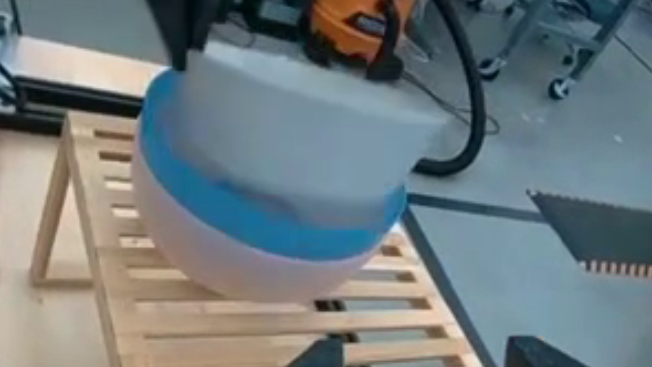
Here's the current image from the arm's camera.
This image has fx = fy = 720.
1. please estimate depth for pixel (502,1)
4498 millimeters
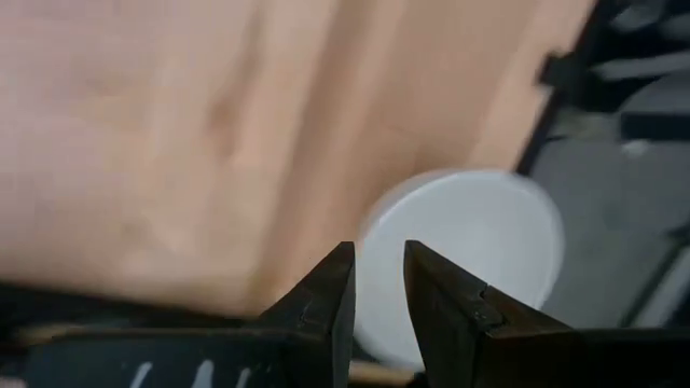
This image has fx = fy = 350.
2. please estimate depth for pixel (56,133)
214 millimeters
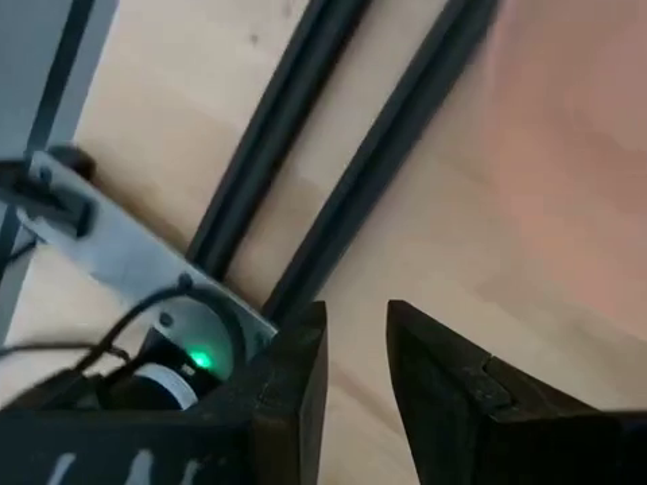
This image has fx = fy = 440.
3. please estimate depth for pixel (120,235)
239 millimeters
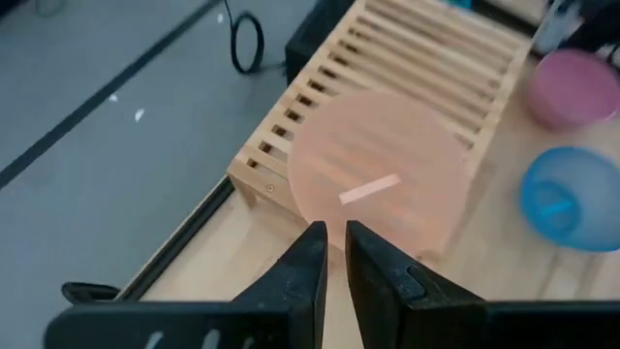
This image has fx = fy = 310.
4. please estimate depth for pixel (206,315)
34 millimeters
